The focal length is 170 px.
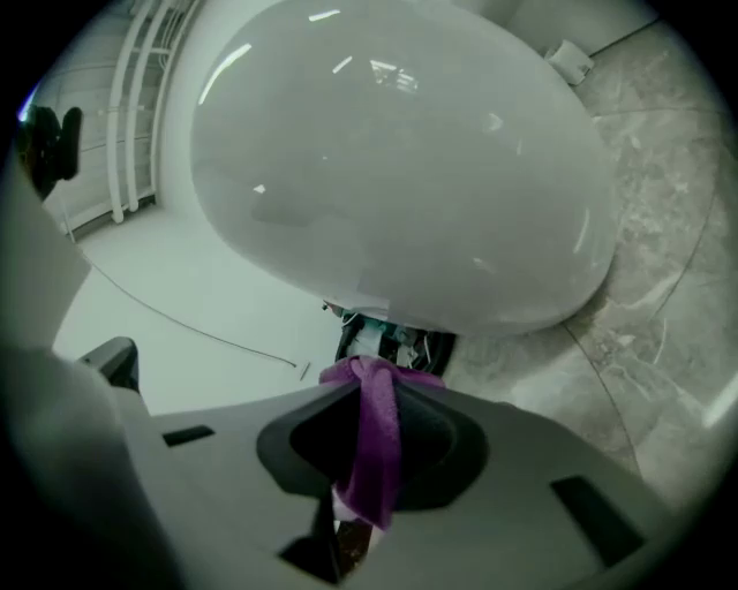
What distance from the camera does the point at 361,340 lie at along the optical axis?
2.230ft

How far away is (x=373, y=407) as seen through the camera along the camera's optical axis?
0.093 metres

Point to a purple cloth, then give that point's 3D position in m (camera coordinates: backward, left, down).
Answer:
(377, 444), at (-0.080, -0.001, 0.083)

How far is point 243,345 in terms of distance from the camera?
0.581 meters

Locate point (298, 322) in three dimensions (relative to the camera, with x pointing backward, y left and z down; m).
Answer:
(-0.765, 0.357, 0.126)

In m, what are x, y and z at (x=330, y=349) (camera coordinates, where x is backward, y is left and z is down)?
(-0.729, 0.196, 0.239)

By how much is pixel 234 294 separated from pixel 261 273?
20.7 cm

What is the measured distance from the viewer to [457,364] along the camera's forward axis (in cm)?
37.4

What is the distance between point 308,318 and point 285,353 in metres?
0.209

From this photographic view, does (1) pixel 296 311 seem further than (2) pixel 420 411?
Yes

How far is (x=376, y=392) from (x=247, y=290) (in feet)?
3.068

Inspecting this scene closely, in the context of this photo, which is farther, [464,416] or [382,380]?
[382,380]

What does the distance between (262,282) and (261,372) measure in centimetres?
49.9

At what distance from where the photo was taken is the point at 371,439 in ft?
0.271

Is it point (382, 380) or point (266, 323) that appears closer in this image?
point (382, 380)

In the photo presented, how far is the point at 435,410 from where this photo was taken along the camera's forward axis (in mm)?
66

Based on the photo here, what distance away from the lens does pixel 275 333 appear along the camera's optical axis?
0.676m

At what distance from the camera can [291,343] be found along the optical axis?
26.53 inches
